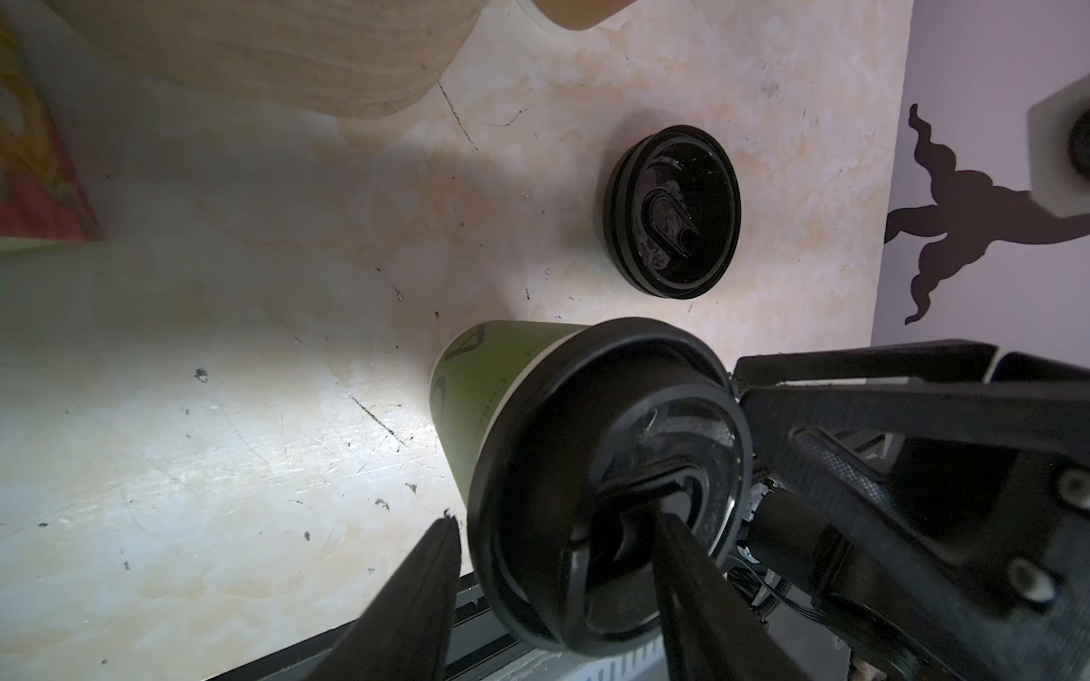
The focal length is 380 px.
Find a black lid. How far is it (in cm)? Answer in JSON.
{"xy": [619, 441], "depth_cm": 8.5}
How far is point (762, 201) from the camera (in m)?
0.317
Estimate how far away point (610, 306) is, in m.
0.243
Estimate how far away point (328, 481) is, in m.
0.170
